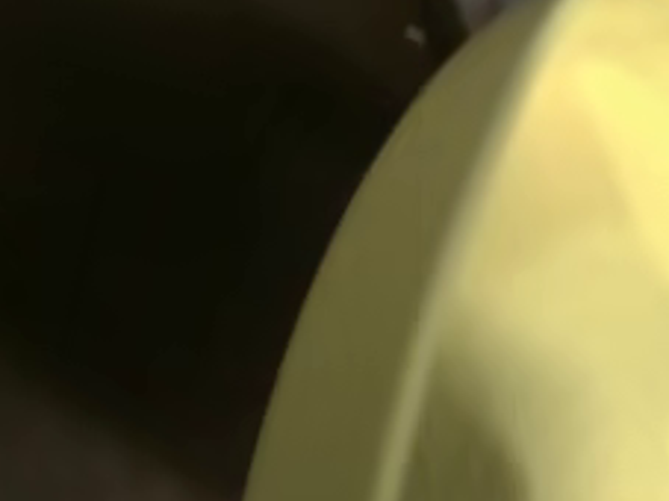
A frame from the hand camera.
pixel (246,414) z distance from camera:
37.4 cm
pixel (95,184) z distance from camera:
38.5 cm
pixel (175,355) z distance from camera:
37.2 cm
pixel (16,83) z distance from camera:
38.8 cm
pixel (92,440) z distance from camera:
34.9 cm
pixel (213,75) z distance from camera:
42.2 cm
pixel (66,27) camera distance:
40.5 cm
